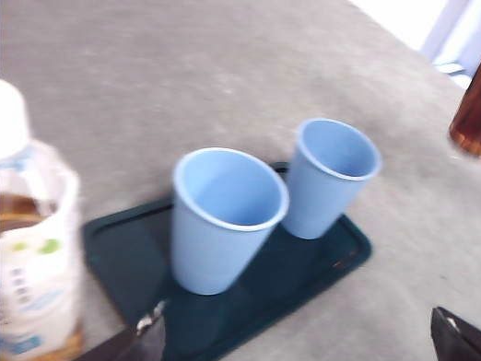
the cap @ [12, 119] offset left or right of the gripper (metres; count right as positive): -0.106
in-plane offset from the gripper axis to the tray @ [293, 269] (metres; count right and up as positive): -0.007, -0.123
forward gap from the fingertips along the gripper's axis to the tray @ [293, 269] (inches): 10.8
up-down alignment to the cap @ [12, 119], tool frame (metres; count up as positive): 0.052
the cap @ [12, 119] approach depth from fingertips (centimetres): 5.2
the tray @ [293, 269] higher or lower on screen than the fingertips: higher
